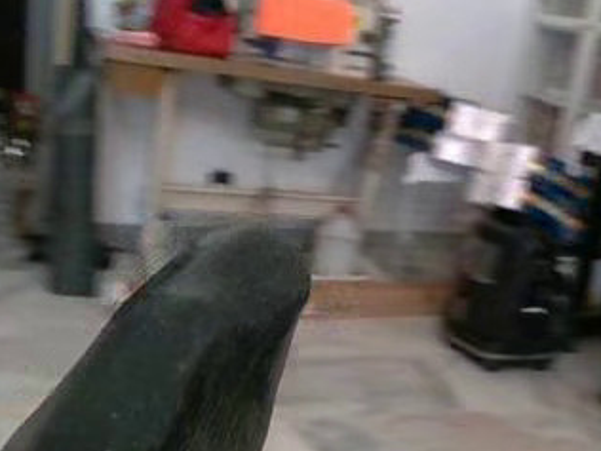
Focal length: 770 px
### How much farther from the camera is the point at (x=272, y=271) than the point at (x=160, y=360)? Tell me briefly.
Around 2.2 cm, I think.

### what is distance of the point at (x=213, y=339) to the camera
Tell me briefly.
Maybe 7.1 cm.

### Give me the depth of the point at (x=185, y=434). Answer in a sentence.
I'd say 6.3 cm.

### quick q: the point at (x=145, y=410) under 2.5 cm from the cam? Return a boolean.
false

